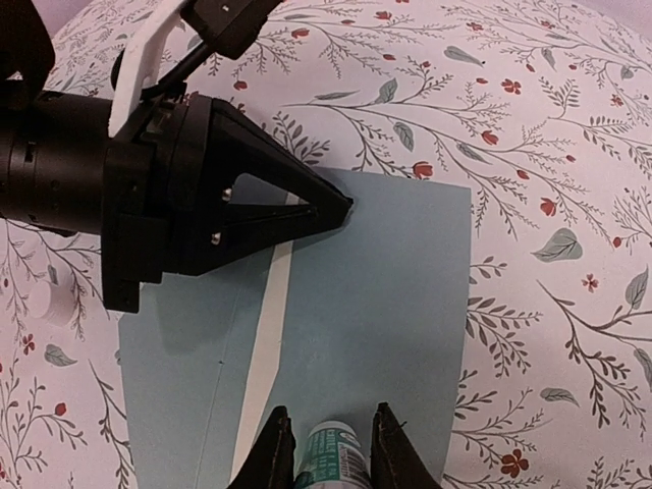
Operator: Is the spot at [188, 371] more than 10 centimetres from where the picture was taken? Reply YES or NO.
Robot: YES
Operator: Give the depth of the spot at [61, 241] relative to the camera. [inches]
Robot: Close to 7.6 inches.
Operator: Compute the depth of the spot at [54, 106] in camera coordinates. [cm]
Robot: Maybe 9.5 centimetres.
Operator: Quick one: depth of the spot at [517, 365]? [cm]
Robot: Maybe 14.1 centimetres.
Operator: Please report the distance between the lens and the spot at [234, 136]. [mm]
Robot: It's roughly 116 millimetres from the lens.
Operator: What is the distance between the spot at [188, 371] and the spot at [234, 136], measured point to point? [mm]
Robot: approx 113 millimetres
